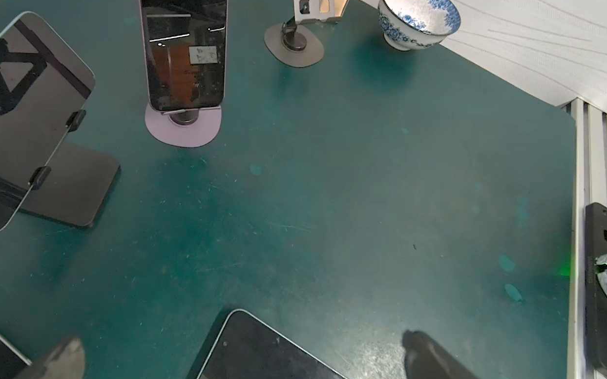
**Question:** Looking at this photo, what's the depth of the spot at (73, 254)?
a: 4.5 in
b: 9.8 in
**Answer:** b: 9.8 in

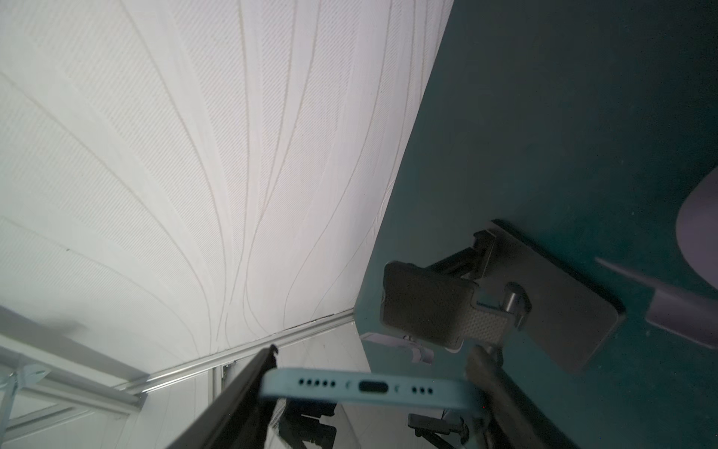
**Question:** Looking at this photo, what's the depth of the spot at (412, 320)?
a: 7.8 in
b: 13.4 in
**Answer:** a: 7.8 in

